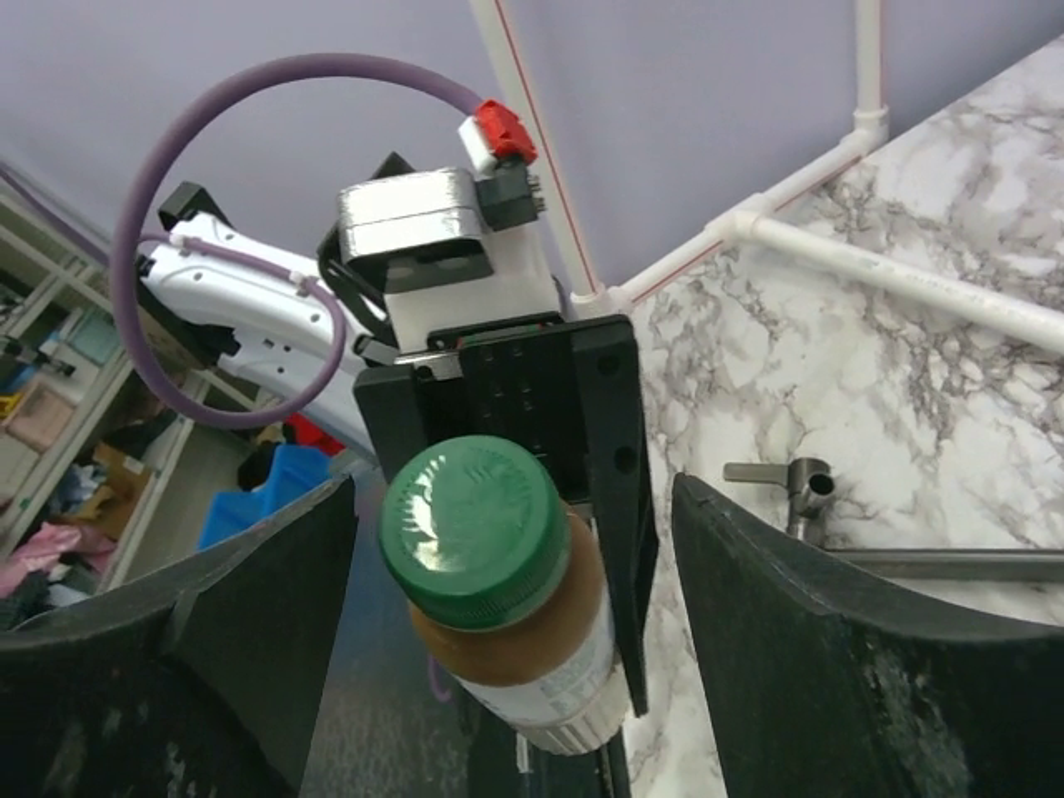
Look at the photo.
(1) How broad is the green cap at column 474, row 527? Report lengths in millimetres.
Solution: Close to 38 millimetres.
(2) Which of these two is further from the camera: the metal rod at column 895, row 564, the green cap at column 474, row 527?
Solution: The metal rod is further away.
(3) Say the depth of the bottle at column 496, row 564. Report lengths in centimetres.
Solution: Estimated at 12.9 centimetres.
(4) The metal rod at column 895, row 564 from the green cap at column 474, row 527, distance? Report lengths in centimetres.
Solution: roughly 37.6 centimetres
